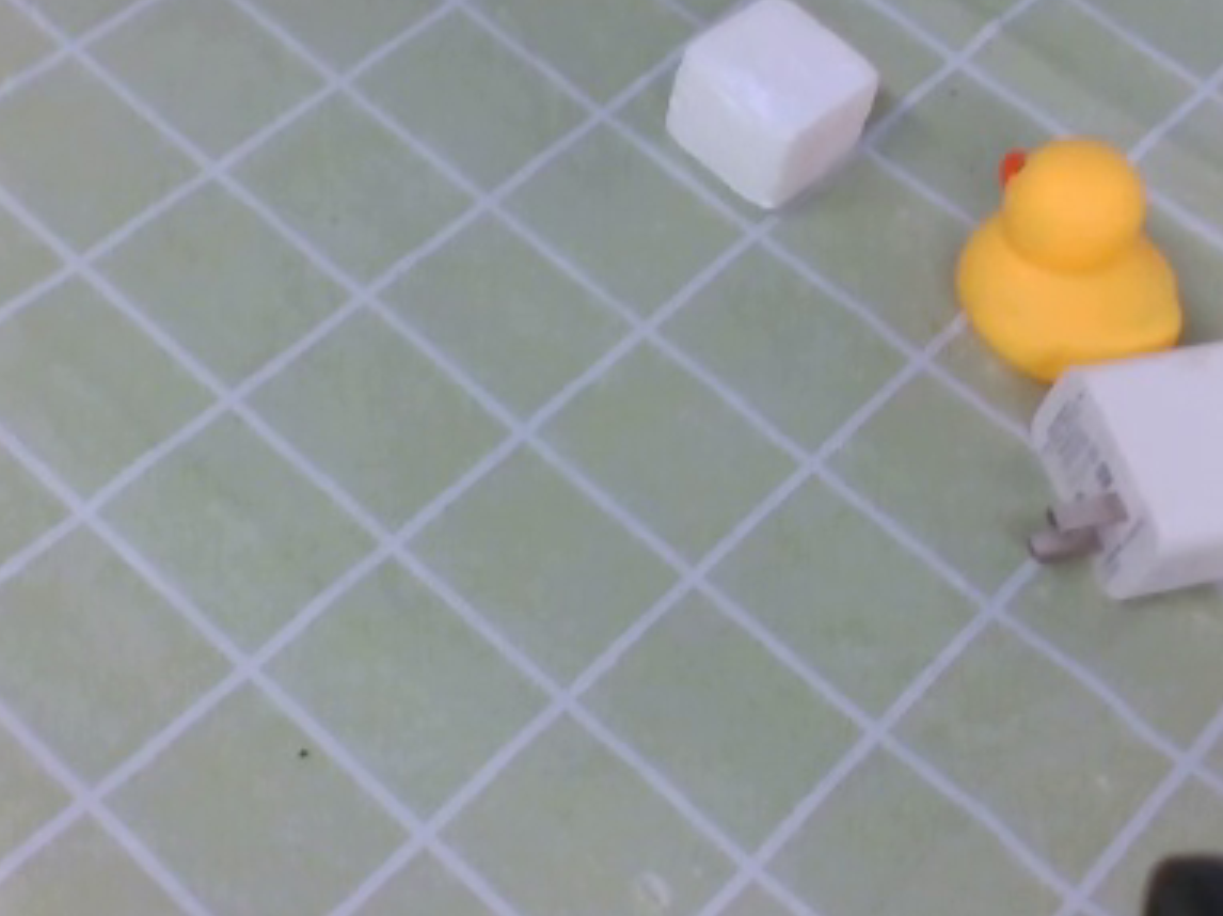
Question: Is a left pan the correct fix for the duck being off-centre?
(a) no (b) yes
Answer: a

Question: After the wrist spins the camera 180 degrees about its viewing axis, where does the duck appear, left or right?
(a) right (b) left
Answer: b

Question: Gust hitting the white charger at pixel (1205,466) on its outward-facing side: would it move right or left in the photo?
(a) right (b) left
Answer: b

